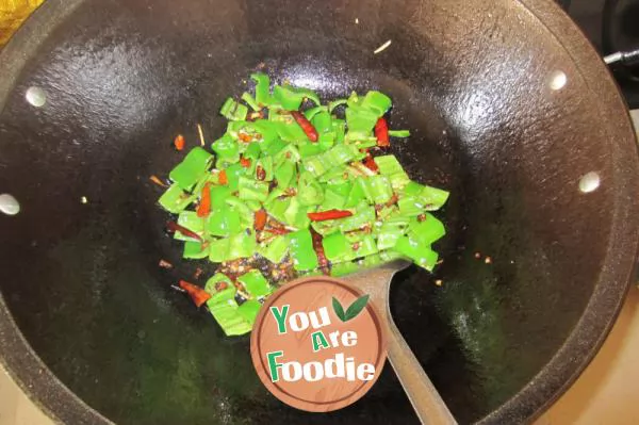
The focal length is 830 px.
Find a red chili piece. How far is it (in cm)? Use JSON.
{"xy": [329, 215], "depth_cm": 47.8}
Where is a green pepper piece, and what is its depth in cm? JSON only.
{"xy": [293, 96], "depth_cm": 49.1}
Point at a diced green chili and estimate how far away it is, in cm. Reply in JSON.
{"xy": [191, 167], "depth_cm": 48.3}
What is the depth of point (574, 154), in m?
0.43
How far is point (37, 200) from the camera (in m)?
0.43
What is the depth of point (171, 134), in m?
0.49
